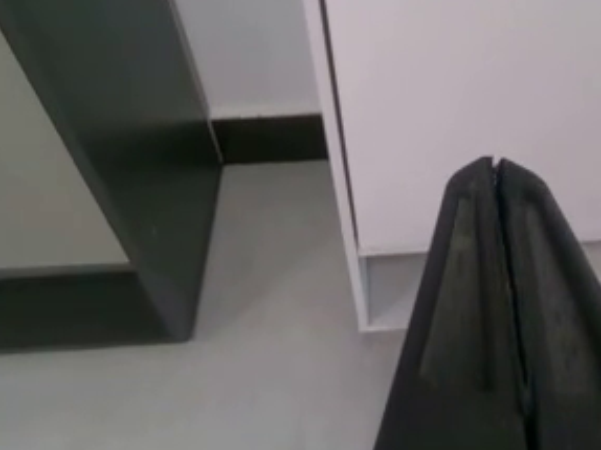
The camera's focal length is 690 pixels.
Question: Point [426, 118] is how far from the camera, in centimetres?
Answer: 44.3

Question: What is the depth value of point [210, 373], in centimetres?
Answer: 64.2

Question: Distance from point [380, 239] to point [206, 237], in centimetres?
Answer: 25.1

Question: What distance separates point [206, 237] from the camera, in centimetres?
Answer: 73.3

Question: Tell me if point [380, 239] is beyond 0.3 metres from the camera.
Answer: yes

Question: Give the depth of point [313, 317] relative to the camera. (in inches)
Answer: 26.0

